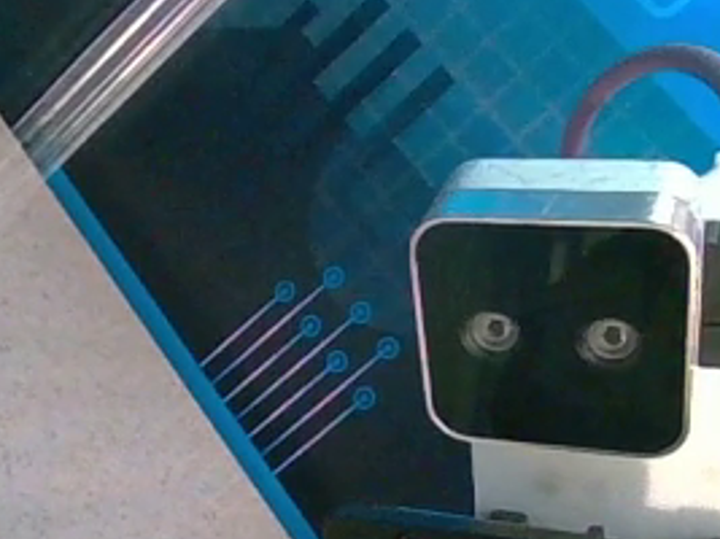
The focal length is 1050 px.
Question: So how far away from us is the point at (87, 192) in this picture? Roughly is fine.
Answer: about 93 centimetres

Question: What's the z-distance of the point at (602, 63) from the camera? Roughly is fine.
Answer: about 79 centimetres

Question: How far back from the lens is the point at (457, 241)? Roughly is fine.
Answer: about 16 centimetres

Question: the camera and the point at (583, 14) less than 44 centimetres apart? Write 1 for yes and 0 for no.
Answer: 0

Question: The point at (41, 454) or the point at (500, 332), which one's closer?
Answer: the point at (500, 332)

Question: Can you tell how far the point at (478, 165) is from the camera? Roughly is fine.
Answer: about 17 centimetres

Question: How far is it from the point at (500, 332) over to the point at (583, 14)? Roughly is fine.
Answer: about 68 centimetres

